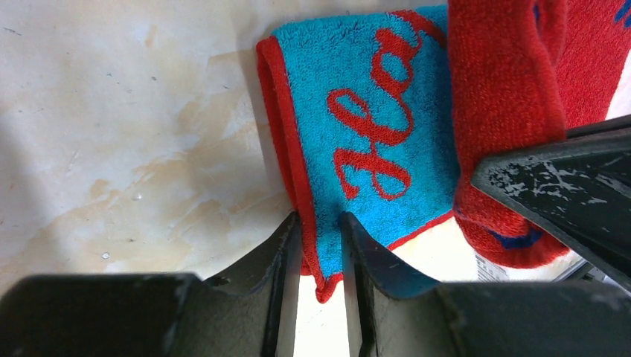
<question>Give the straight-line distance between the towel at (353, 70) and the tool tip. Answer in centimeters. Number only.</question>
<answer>6.7</answer>
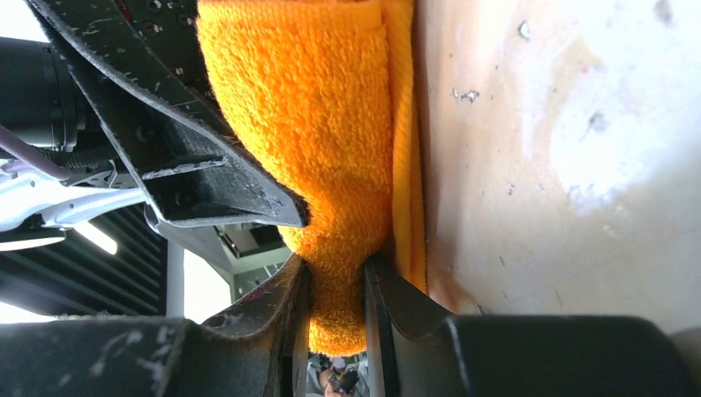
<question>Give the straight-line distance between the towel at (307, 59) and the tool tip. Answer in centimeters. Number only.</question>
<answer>8.1</answer>
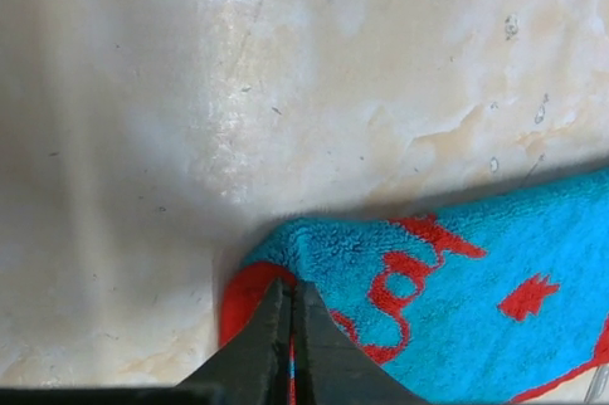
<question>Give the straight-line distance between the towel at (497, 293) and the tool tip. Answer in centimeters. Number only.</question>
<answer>10.2</answer>
